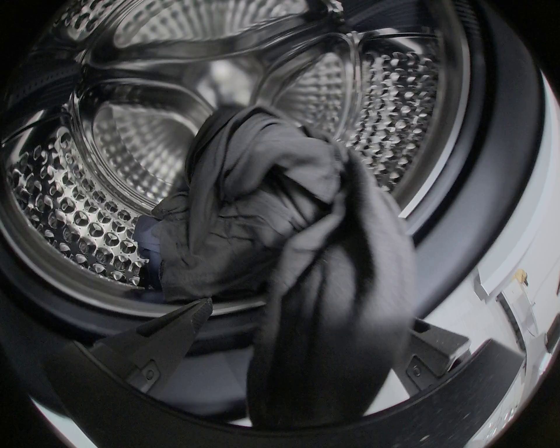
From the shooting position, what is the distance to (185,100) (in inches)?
5.74

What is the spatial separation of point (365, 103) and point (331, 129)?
90 millimetres

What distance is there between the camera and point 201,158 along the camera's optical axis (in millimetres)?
102

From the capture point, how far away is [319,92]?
219 mm

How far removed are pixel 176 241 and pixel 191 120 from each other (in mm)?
170

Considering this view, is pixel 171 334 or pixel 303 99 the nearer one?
pixel 171 334

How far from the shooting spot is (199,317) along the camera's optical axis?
75mm

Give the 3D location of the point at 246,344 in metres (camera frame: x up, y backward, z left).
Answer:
(-0.086, -0.089, 0.023)

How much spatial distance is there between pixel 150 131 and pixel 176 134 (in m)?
0.042

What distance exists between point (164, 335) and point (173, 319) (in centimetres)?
1.4

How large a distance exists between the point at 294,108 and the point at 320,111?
0.067 meters

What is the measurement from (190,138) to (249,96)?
106 mm

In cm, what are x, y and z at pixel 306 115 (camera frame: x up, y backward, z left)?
(19.9, -24.2, -5.2)

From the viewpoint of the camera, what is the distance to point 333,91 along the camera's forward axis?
0.730ft

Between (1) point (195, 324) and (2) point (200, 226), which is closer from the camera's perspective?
(1) point (195, 324)

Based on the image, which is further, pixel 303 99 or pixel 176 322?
pixel 303 99

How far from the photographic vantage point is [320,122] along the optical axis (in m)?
0.266

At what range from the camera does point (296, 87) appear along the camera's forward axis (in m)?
0.190

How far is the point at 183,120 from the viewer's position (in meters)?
0.165

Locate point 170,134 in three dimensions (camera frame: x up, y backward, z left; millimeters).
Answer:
(130, -171, 158)

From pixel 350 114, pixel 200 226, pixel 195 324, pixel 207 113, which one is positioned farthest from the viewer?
pixel 350 114

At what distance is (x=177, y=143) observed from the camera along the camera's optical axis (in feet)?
0.604

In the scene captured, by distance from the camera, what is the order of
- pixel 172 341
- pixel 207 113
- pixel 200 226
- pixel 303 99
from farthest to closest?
pixel 303 99
pixel 207 113
pixel 200 226
pixel 172 341
